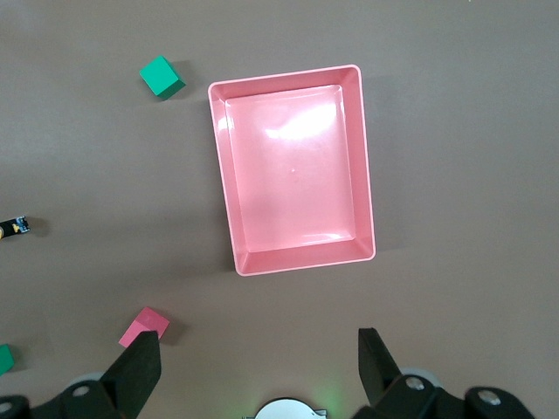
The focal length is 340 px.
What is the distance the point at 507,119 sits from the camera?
2.088 ft

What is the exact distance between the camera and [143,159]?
640mm

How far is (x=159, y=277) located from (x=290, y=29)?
0.54 metres

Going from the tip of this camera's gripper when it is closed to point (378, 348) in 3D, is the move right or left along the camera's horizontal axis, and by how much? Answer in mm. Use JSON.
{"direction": "right", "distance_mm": 48}

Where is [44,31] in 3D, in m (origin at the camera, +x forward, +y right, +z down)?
(0.594, -0.421, -0.318)

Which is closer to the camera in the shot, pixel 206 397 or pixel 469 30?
pixel 469 30

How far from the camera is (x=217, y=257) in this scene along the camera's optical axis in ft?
2.23

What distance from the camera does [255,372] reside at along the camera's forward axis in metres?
0.73

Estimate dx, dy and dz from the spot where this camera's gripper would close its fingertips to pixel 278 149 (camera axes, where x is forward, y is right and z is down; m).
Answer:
(0.477, 0.005, -0.176)

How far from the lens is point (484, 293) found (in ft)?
2.31

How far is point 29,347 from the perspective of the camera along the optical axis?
27.89 inches

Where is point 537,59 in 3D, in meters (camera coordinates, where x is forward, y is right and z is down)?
(0.617, 0.472, -0.279)

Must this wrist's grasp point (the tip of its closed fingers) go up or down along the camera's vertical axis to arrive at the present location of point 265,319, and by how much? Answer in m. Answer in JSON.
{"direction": "down", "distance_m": 0.168}

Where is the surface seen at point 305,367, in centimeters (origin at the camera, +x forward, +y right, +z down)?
(72.8, 5.1, 34.0)

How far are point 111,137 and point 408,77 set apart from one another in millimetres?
564

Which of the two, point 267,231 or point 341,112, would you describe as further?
point 267,231

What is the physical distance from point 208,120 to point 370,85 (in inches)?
12.11

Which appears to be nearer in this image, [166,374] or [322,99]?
[322,99]

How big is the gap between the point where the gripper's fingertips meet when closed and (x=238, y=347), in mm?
605

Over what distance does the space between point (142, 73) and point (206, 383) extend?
0.64m

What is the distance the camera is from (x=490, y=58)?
0.62 meters

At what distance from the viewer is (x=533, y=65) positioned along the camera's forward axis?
61.9 cm

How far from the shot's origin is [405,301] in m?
0.70

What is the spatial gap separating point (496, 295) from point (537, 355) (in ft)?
0.58

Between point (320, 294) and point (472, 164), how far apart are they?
0.39 metres
